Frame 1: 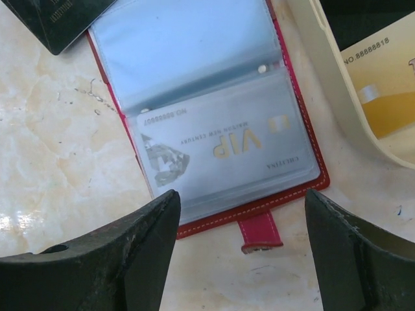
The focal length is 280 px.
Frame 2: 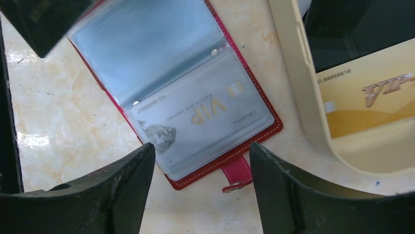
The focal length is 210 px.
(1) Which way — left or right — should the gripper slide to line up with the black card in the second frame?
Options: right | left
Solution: left
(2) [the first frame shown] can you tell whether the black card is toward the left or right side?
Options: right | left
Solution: left
